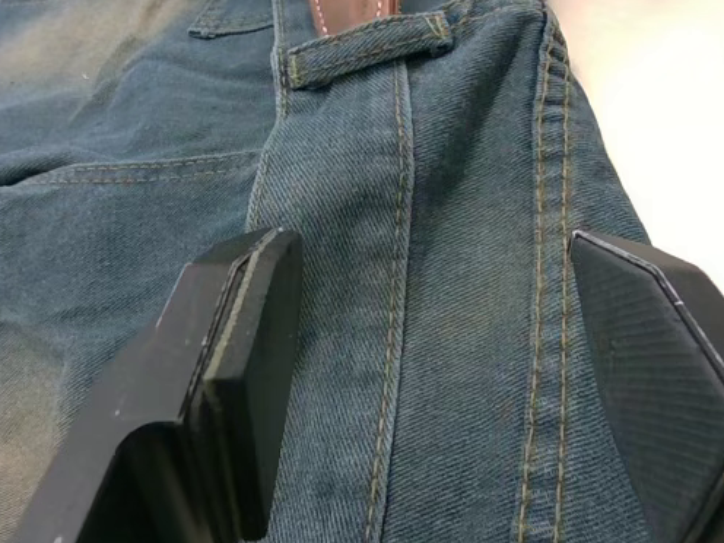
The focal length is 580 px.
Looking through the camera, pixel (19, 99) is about 27 cm away.
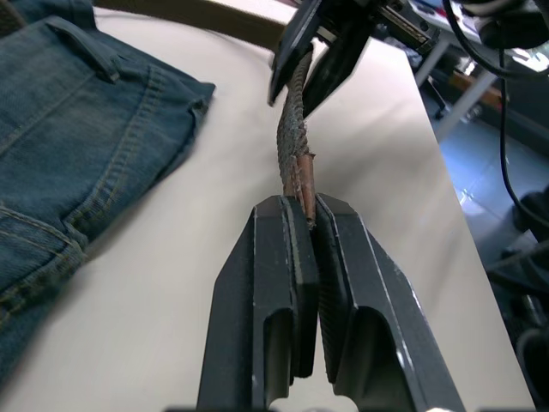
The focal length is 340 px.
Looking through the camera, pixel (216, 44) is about 39 cm away.
